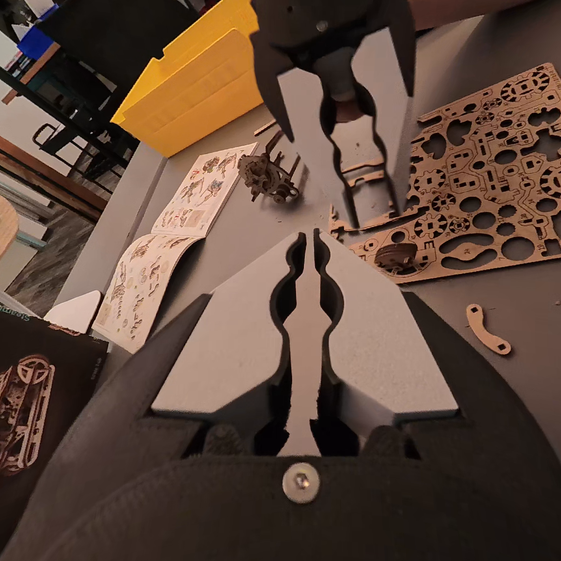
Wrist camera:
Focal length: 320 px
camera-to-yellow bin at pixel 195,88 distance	47 cm.
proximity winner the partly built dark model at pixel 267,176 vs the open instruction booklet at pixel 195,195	The partly built dark model.
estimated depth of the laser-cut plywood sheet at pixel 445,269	19 cm.
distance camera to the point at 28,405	33 cm.
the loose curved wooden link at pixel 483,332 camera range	16 cm.
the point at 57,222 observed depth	406 cm.
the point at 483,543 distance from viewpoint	4 cm.
